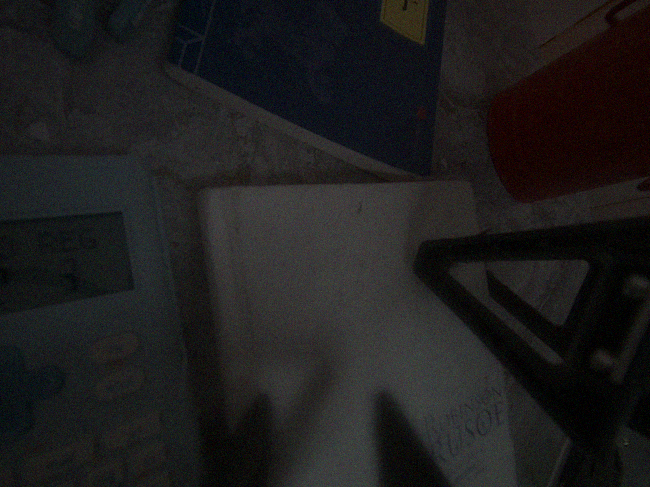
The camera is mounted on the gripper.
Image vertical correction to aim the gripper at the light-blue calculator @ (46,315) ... up
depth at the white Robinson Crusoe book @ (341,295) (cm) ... 11.5
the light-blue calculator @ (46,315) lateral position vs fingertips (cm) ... 7.5 left
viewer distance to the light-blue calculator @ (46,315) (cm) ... 7.5
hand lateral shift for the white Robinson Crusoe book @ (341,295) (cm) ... 0.9 right
